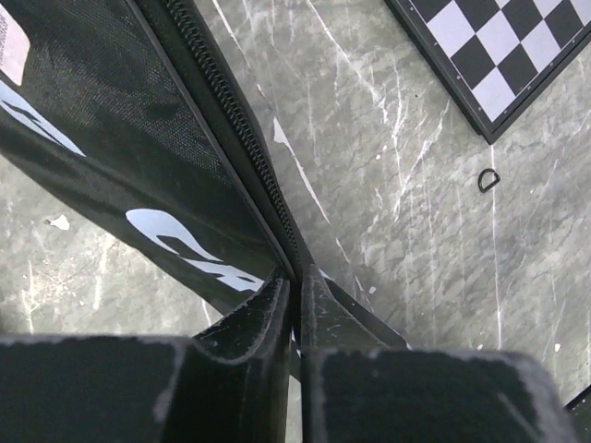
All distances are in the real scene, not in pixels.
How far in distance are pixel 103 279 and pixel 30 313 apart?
55 mm

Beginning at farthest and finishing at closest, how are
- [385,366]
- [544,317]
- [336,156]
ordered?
1. [544,317]
2. [336,156]
3. [385,366]

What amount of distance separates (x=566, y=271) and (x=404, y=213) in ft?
0.712

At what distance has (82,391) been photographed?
0.032m

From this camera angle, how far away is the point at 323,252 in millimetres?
351

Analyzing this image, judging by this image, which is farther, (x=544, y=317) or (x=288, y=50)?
(x=544, y=317)

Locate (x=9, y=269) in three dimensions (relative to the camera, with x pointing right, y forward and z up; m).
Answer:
(-0.205, 0.294, -0.035)

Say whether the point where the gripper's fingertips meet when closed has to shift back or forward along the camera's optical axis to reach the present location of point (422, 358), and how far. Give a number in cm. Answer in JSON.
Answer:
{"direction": "back", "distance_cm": 11.6}

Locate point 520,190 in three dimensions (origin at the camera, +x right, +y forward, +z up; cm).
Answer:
(23.3, 39.8, 3.2)

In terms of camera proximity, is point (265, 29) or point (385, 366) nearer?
point (385, 366)

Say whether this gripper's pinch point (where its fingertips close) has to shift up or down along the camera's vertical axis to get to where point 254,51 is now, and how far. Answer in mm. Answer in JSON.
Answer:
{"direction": "up", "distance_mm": 155}

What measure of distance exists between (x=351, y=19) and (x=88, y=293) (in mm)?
307

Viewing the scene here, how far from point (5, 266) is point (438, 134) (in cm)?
36.9

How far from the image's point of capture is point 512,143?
0.391 meters

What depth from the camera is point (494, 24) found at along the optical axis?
350 millimetres

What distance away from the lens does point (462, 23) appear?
342mm

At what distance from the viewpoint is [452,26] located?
0.341 m

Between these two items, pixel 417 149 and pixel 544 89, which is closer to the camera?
pixel 417 149

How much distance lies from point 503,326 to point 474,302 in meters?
0.049

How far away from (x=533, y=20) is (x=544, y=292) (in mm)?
277

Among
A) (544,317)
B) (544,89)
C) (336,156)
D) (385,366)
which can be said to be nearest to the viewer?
(385,366)

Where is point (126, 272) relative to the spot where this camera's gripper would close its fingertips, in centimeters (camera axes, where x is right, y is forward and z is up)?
(-13.2, 16.4, -2.1)

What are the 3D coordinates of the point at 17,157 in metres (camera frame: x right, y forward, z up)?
(-0.182, 0.270, 0.042)

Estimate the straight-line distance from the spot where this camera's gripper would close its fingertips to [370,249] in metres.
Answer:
0.224

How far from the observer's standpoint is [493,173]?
1.270 feet

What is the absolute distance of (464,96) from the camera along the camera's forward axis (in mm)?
349

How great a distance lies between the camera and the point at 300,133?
1.106 ft
